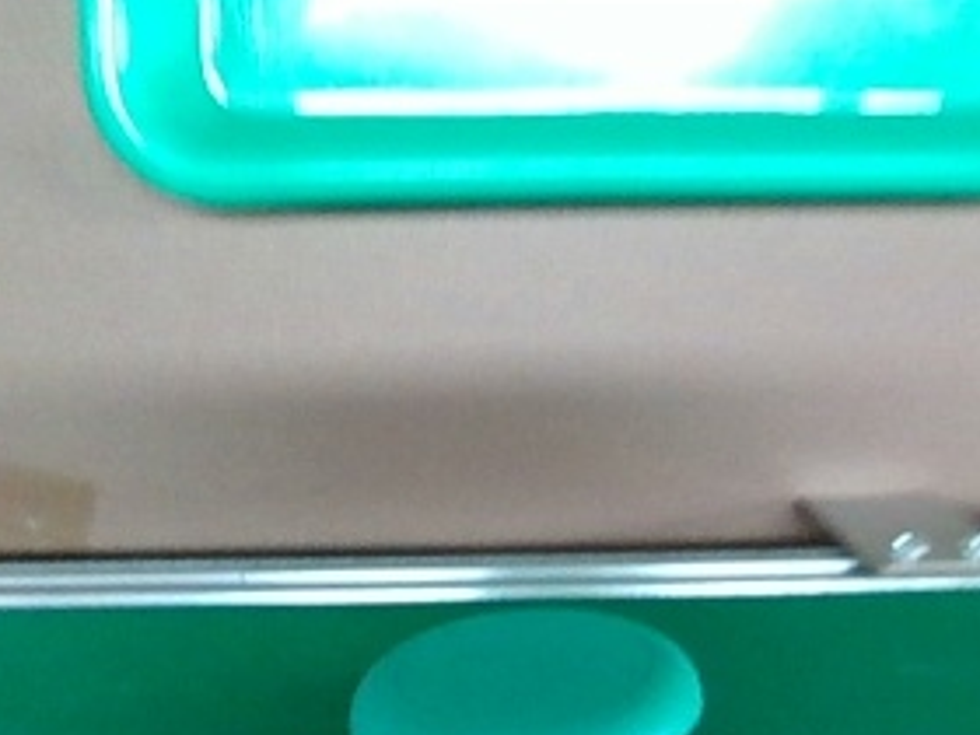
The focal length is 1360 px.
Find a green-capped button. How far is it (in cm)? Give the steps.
Position in the image: (519, 715)
Edges: (351, 731), (697, 708)
Size in the image = sqrt((697 - 351)**2 + (731 - 708)**2) = 347 px
True size ~ 3.8 cm
Distance = focal length * true size / size in the image = 1360 * 3.8 / 347 = 14.9 cm
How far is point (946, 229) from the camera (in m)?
0.33
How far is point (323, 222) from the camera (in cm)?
32.4
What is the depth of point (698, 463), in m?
0.34
